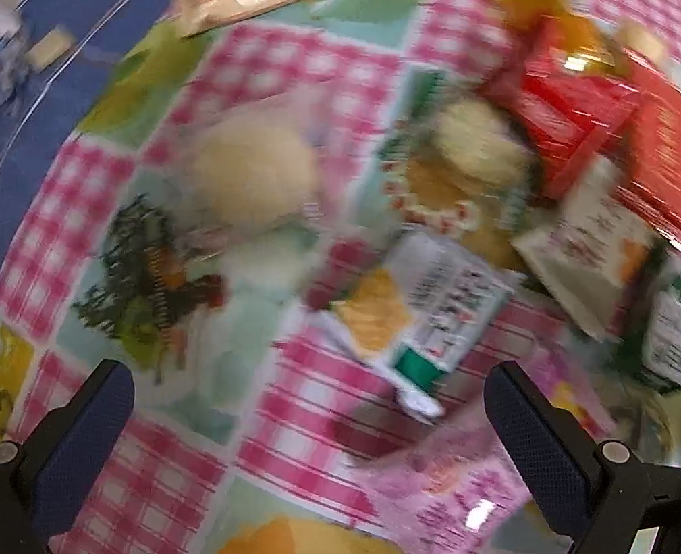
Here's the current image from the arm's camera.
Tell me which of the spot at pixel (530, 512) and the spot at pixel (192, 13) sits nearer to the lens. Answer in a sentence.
That would be the spot at pixel (530, 512).

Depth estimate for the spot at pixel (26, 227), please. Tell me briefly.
22.9 cm from the camera.

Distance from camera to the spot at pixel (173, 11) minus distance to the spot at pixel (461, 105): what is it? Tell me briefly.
Roughly 6.5 cm farther from the camera.

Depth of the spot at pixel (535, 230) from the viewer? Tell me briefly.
Approximately 19.6 cm.

